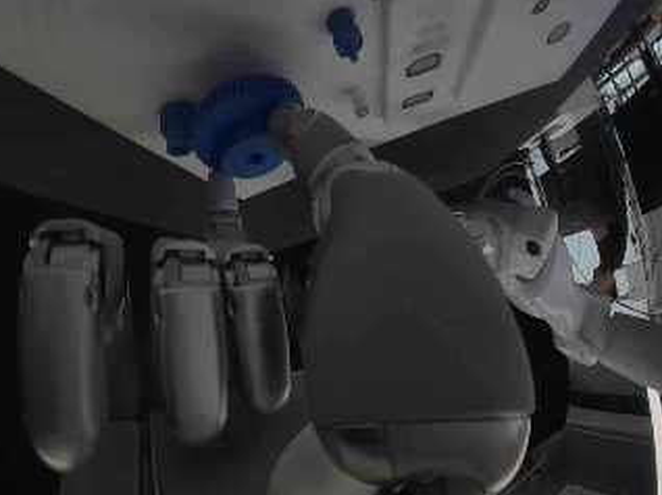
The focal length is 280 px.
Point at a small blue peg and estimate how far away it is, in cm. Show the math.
Pixel: (344, 32)
Edges: (337, 9), (354, 61)
Size in pixels = sqrt((354 - 337)^2 + (61 - 9)^2) = 55 px
True size: about 2.2 cm
Depth = focal length * true size / size in pixels = 280 * 2.2 / 55 = 11.2 cm
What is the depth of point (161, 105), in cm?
14.3
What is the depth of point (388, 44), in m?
0.138
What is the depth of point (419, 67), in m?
0.159
